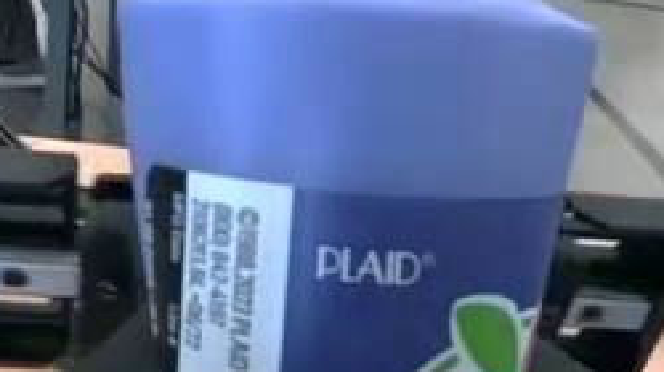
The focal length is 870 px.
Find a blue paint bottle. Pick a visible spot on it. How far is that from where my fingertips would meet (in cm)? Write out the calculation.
Where the fingertips would meet: at (324, 342), depth ≈ 10.9 cm
Blue paint bottle: at (359, 81), depth ≈ 6.9 cm
Ahead = object depth - fingertip depth = 6.9 - 10.9 = -4.0 cm
Right of the fingertips ≈ -0.1 cm
Down from the fingertips ≈ -2.8 cm
Total distance = √(ahead² + right² + down²) = √((-4.0)² + (-0.1)² + (-2.8)²) = 4.9 cm
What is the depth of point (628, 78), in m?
3.930
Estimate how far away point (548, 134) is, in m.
0.075
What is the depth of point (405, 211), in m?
0.071
